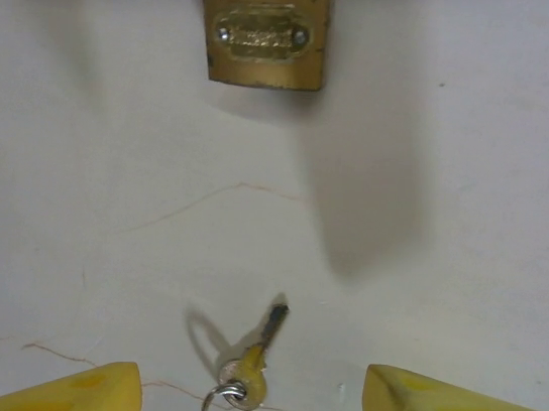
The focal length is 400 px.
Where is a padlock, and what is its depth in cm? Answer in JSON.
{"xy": [264, 42], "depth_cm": 8.9}
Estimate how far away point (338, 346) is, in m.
0.108
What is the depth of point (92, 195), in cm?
12.7
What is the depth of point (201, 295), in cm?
11.9
